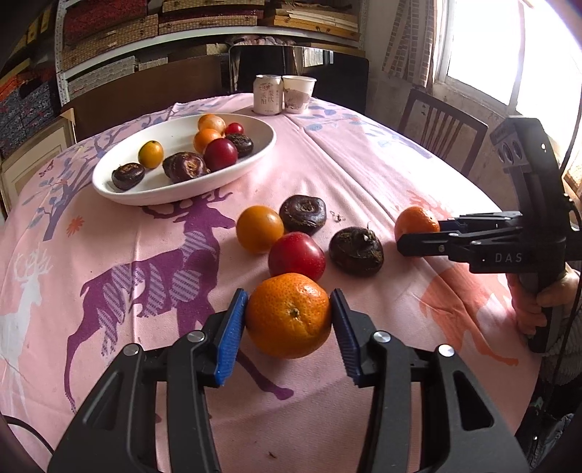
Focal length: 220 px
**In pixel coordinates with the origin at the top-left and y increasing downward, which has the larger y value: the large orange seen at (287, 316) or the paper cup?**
The large orange

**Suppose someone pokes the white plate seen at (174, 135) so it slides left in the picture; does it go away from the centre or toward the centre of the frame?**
Away from the centre

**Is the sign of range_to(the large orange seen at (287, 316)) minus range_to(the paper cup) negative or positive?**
Negative

